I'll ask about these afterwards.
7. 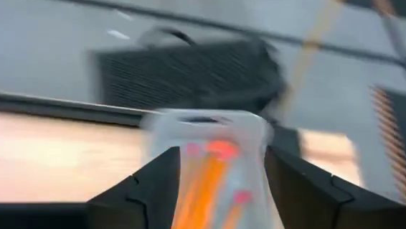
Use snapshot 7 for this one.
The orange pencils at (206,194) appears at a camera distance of 0.29 m.
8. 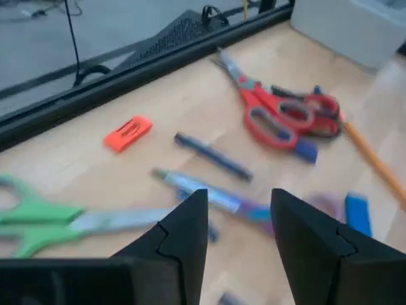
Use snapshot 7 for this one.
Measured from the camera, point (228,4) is 1.65 m away.
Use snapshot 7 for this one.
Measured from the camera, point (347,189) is 0.06 m away.
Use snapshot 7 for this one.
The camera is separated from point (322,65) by 1.51 m.
